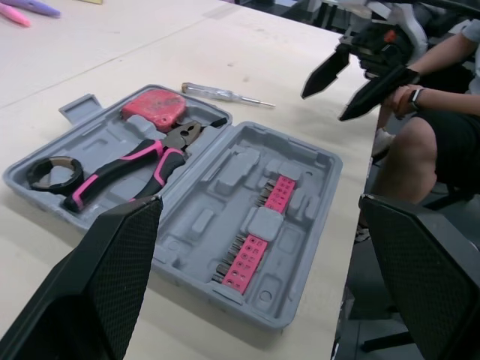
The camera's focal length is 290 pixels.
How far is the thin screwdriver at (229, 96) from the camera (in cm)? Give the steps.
True size ≈ 12.2 cm
Endpoints: (182, 87), (274, 105)
Apparent size = √((274 − 182)² + (105 − 87)²) = 94 px
Depth = focal length × true size ÷ apparent size = 290 × 12.2 ÷ 94 = 37.6 cm
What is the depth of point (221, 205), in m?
0.245
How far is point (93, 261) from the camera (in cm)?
6.1
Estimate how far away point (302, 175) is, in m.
0.284
